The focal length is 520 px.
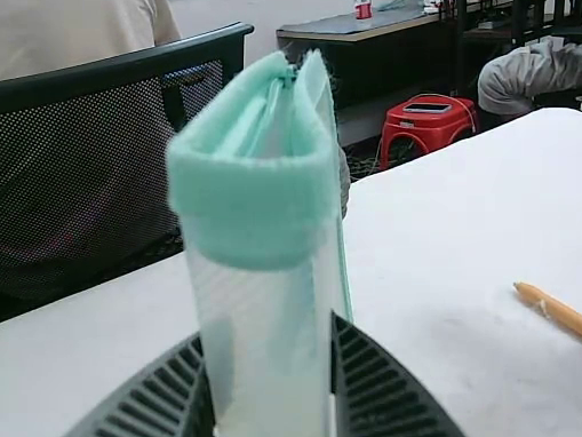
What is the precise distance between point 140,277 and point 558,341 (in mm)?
336

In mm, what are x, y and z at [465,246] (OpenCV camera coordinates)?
(153, 25, 462)

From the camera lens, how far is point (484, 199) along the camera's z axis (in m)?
0.528

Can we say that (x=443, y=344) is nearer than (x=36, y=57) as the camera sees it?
Yes

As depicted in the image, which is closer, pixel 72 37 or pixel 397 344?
pixel 397 344

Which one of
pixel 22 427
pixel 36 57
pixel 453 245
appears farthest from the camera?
pixel 36 57

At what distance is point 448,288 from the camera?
0.415 meters

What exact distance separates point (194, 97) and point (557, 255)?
0.480 metres

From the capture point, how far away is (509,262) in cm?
43.2

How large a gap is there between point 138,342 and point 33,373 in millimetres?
82

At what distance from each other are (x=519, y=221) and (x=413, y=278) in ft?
0.413

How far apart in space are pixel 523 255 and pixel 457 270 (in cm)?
5.5

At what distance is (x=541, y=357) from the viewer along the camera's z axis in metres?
0.337

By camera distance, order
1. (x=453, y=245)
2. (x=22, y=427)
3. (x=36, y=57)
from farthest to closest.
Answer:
1. (x=36, y=57)
2. (x=453, y=245)
3. (x=22, y=427)

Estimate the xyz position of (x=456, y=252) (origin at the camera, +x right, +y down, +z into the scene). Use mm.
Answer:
(144, 30, 458)

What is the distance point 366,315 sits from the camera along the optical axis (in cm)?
40.9

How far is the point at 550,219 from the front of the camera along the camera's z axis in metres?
0.479

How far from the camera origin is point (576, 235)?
17.80 inches

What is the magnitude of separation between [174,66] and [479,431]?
531 millimetres

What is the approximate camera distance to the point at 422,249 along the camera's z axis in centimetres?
47.1

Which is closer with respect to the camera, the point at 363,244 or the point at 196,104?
the point at 363,244

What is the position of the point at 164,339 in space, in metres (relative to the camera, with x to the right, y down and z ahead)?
(-0.094, 0.090, 0.379)

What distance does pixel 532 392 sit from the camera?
1.029ft
